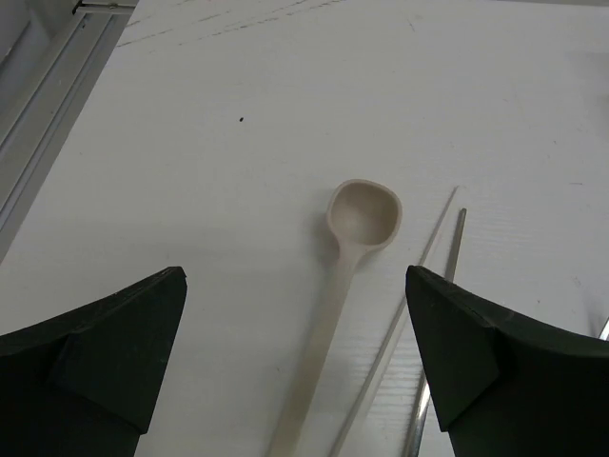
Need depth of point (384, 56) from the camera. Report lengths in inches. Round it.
Looks like 14 in.

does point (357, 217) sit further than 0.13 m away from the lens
yes

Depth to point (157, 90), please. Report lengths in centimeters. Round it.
Point (157, 90) sits about 31 cm away.

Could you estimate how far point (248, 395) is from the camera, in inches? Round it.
8 in or so.

